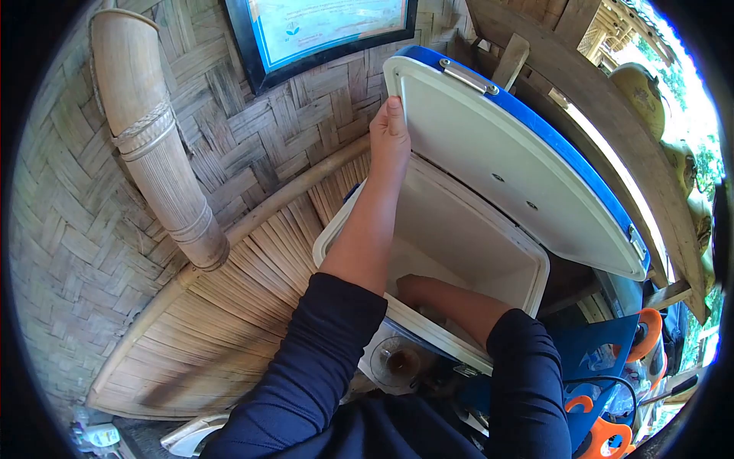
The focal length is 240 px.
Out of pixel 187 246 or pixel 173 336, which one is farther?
pixel 173 336

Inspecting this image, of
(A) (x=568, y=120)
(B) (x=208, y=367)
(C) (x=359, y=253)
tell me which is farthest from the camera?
(B) (x=208, y=367)

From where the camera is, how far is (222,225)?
1.240ft

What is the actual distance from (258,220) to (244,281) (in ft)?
0.59

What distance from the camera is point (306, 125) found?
0.38m

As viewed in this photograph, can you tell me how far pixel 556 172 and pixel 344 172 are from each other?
441 mm

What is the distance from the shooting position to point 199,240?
0.887ft

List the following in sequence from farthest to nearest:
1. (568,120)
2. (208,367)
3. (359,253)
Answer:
(208,367), (568,120), (359,253)

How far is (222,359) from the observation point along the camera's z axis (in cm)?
58.3

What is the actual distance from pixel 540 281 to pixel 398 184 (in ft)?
1.03

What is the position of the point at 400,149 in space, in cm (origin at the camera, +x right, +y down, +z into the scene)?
(3.6, -10.4, 27.0)

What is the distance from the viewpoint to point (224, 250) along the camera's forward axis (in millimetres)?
333

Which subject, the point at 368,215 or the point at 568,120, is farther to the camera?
the point at 568,120

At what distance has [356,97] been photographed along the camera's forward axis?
406mm

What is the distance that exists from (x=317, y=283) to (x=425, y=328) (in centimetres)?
15.7

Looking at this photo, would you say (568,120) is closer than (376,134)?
No

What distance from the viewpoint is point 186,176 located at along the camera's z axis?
0.690 feet

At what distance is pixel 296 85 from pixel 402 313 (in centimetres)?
37.4

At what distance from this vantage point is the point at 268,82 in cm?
25.4

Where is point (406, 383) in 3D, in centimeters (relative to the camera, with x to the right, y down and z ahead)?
(9.3, 38.5, 52.5)

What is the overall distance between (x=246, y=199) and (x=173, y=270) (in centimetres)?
20.7

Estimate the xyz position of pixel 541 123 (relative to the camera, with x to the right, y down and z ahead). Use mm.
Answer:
(130, -85, 129)

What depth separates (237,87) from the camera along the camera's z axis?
23.6 cm
